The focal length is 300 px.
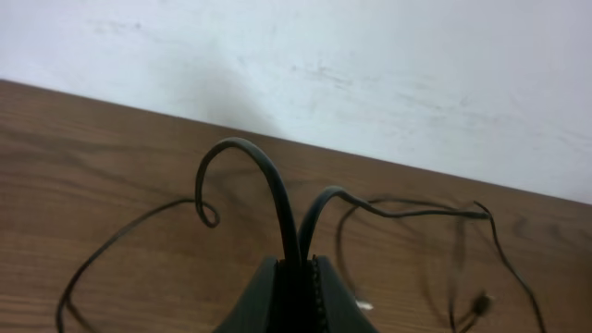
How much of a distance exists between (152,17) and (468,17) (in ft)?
1.14

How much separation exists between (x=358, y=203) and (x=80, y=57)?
0.43 metres

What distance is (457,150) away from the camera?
1.655 feet

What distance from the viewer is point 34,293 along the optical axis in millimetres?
308

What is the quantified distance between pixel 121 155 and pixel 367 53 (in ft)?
1.16

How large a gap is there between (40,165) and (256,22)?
32.5cm

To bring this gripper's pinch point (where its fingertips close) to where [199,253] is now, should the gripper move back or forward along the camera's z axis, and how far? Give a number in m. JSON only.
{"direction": "forward", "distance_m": 0.277}

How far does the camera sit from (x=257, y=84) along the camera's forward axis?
0.41 m

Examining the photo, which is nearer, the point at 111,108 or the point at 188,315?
the point at 188,315

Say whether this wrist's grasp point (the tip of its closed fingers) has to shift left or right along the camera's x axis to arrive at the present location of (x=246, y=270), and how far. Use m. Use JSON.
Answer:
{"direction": "left", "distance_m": 0.064}

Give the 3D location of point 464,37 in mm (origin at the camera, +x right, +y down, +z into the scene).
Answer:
(188, -147, 337)

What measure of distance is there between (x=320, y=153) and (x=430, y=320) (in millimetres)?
291

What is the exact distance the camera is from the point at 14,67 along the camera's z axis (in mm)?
404

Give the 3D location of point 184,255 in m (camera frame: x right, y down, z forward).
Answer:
(-0.139, 0.109, 0.366)

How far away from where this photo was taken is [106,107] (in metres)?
0.45

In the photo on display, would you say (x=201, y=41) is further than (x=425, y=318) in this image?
No

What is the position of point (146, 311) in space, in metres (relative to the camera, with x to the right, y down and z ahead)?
(-0.166, 0.158, 0.326)

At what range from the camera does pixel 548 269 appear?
50.9 cm

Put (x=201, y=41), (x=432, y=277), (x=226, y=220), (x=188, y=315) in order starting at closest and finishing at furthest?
(x=188, y=315)
(x=201, y=41)
(x=226, y=220)
(x=432, y=277)

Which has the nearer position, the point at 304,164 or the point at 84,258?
the point at 84,258

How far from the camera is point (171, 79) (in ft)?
1.34

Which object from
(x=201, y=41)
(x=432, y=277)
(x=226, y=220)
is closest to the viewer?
(x=201, y=41)

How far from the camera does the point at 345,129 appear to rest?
474mm

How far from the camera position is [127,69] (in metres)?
0.40

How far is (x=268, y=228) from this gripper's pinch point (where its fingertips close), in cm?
32.6

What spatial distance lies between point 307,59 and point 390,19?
0.10m

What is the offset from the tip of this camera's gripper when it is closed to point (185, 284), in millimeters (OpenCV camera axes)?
(-131, 104, 255)
